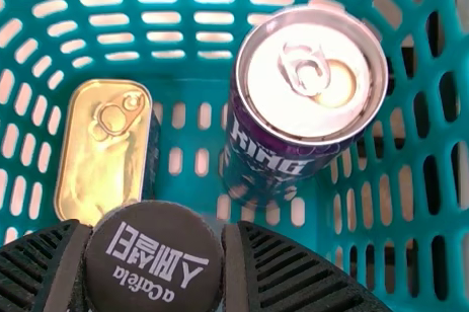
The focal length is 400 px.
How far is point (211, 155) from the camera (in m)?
0.300
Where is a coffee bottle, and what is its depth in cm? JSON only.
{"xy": [153, 283], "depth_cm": 10.4}
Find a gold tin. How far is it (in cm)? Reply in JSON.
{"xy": [102, 141], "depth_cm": 25.7}
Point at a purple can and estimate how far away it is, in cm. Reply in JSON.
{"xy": [306, 90], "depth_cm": 14.4}
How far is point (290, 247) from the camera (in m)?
0.109
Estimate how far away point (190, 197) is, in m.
0.296
